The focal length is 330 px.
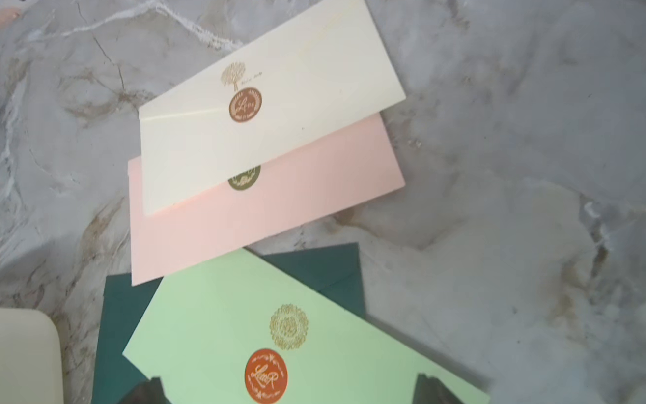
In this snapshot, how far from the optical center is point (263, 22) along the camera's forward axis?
0.280 m

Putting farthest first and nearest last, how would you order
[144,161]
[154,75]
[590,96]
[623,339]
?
[154,75], [144,161], [590,96], [623,339]

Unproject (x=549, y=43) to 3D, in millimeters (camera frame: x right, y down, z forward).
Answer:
(134, -89, 215)

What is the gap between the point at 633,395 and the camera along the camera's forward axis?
0.168 metres

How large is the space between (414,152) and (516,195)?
6.1 cm

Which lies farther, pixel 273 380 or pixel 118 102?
pixel 118 102

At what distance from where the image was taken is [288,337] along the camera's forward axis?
0.216 metres

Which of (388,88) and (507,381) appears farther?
(388,88)

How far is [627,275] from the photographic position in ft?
0.589

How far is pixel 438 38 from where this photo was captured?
235 millimetres

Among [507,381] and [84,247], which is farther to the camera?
[84,247]

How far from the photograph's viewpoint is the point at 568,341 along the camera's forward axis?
17.9cm

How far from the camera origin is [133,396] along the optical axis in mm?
78

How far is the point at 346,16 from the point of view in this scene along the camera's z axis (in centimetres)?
25.7

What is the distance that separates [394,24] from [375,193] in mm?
118

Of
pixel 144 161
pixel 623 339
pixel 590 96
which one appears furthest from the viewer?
pixel 144 161

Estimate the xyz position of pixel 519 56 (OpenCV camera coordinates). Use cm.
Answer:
(11.8, -8.3, 21.7)

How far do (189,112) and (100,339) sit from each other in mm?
193

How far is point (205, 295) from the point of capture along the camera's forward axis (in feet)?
0.783

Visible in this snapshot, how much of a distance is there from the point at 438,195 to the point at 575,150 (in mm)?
73

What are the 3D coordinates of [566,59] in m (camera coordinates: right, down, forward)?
(0.141, -0.078, 0.210)

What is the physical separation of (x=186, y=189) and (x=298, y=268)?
4.54 inches

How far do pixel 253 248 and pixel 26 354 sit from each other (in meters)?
0.195
